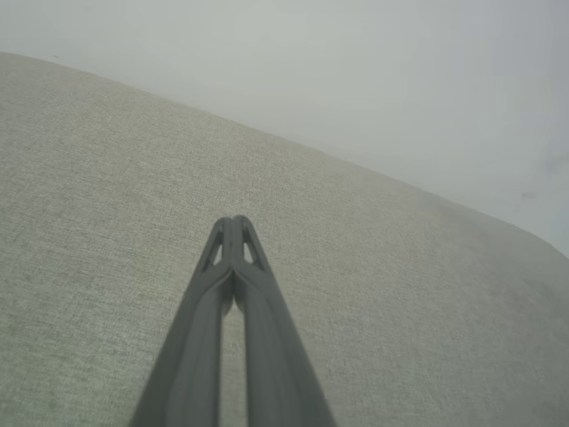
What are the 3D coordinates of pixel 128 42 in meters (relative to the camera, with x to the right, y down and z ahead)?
(-0.297, -0.327, 0.508)

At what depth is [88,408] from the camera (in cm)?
13.0

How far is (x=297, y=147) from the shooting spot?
45.4cm

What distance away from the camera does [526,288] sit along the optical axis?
0.391 meters

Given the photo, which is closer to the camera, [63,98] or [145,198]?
[145,198]

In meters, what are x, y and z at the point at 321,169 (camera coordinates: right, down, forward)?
(0.050, -0.061, 0.414)

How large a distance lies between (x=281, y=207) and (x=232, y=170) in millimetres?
69

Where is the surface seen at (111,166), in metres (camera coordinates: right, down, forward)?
(-0.153, -0.041, 0.239)

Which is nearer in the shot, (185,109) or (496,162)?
(185,109)

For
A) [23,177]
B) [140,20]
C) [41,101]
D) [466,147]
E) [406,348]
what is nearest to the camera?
[23,177]

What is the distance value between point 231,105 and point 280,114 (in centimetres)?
10.6

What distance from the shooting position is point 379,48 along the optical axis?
55.0 cm

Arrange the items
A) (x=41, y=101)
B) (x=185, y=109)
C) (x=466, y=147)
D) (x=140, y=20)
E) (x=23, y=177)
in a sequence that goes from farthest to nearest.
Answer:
(x=466, y=147) > (x=140, y=20) > (x=185, y=109) > (x=41, y=101) > (x=23, y=177)

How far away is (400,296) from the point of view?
0.276m

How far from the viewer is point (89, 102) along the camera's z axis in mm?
305

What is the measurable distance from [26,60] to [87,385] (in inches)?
17.49

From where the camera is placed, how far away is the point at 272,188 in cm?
31.9

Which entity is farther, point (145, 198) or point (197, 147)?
point (197, 147)

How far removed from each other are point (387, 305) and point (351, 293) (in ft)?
0.113

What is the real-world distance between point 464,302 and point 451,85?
18.60 inches

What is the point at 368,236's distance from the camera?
0.323 metres

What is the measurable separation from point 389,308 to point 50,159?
312 millimetres

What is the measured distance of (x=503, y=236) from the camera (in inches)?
19.59
